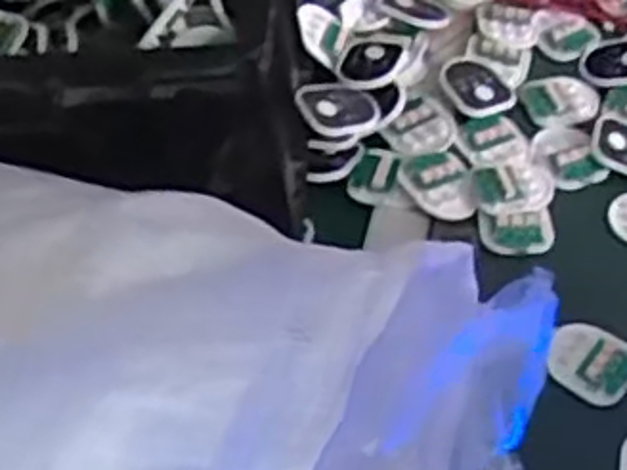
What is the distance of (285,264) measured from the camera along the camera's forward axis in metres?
0.49

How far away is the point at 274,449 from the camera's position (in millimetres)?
391

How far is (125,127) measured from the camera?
637 mm

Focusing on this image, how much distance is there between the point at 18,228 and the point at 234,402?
14.0cm

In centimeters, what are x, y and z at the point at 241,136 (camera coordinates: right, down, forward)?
(-4.0, -5.7, 63.7)

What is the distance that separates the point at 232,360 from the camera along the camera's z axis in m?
0.42

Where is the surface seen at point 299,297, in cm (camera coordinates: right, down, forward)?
(-0.5, 2.6, 45.6)

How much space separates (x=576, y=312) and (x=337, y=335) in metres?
0.30

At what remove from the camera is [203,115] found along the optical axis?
629 millimetres

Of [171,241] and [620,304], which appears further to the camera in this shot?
[620,304]

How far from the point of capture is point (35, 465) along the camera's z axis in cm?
40.8

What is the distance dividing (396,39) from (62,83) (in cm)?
31.4

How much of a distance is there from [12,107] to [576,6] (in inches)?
18.83

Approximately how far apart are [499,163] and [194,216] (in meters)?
0.32

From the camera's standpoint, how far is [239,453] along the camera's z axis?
397mm

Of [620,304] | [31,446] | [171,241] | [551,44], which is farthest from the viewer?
[551,44]

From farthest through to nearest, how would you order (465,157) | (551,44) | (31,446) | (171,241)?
1. (551,44)
2. (465,157)
3. (171,241)
4. (31,446)

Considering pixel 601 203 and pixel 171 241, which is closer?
pixel 171 241

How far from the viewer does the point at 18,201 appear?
0.52 meters

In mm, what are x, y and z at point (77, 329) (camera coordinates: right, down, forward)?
(-88, 36, 434)

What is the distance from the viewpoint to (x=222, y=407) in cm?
41.2

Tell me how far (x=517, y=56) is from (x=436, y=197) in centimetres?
16.9

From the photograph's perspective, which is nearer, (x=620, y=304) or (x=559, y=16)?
(x=620, y=304)
